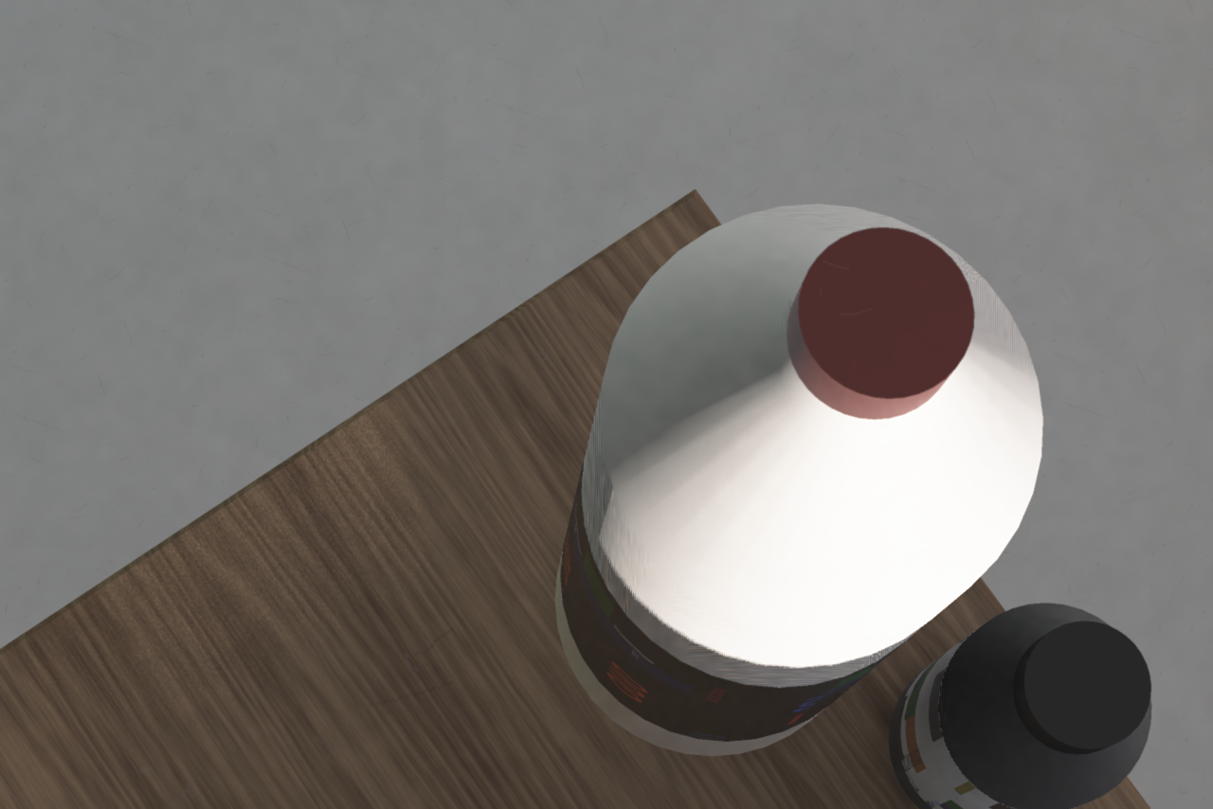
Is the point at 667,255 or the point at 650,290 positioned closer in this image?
the point at 650,290

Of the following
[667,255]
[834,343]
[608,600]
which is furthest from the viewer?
[667,255]

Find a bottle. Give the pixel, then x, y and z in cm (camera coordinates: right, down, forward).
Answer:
(1023, 714), at (9.8, 7.3, 62.0)

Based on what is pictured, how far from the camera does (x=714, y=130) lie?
164.6cm

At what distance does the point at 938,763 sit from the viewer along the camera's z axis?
678 mm

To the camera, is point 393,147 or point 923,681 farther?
point 393,147

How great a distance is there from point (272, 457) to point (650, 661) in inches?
39.15

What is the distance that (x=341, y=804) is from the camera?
72.7 cm

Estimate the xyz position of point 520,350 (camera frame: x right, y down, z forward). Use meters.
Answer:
(-0.025, -0.015, 0.760)

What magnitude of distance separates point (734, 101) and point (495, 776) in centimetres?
97.2

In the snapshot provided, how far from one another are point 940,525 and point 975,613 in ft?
0.861

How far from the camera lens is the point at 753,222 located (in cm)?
52.1

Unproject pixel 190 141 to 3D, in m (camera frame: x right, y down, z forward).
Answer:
(-0.256, -0.162, 1.624)

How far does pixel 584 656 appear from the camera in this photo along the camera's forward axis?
69.5 cm

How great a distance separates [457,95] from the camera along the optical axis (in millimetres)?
1641

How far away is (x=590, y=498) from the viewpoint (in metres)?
0.563

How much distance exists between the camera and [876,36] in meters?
1.666

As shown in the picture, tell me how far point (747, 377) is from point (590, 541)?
120mm
